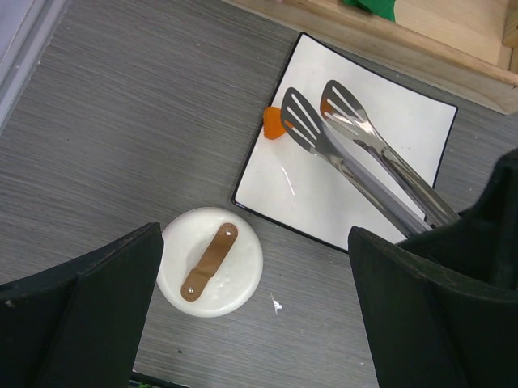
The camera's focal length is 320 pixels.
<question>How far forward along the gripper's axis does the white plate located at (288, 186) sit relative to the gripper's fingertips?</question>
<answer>roughly 14 centimetres</answer>
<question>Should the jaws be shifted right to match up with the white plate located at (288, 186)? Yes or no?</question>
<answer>yes</answer>
